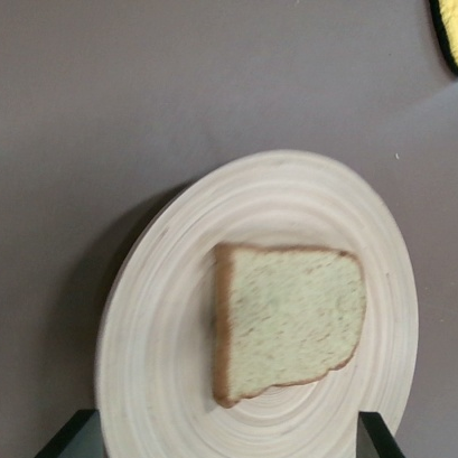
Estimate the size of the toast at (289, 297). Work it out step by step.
True size ≈ 11.0 cm
Endpoints: (289, 248), (289, 385)
Size in pixels = 385 - 248 = 137 px
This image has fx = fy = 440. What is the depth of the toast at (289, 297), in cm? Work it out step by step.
Depth = focal length × true size / size in pixels = 440 × 11.0 / 137 = 35.3 cm
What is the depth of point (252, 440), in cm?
34.5
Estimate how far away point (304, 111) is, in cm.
37.5
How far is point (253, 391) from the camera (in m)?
0.33
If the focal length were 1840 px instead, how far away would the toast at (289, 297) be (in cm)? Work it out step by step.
Depth = focal length × true size / size in pixels = 1840 × 11.0 / 137 = 147.7 cm
